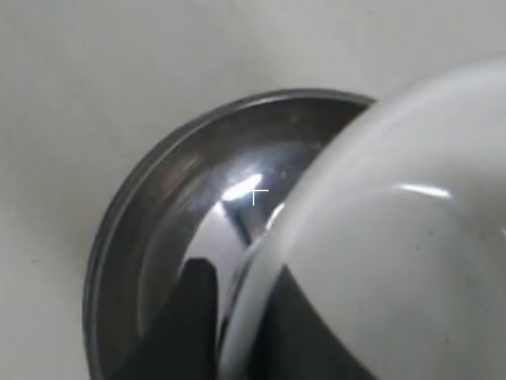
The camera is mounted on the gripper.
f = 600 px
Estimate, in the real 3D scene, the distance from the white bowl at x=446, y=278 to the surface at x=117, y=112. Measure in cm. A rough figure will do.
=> 15
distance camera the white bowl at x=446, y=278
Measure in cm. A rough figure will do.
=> 16
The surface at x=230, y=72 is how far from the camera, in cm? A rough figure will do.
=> 26
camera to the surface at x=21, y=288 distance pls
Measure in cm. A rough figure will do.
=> 23
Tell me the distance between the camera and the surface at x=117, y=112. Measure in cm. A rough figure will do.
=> 25
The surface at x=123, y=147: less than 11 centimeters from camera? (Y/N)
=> N.
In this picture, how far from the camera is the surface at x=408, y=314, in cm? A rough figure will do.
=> 16
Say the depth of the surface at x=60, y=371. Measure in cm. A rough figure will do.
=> 23
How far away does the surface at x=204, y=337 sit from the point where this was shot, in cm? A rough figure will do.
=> 9
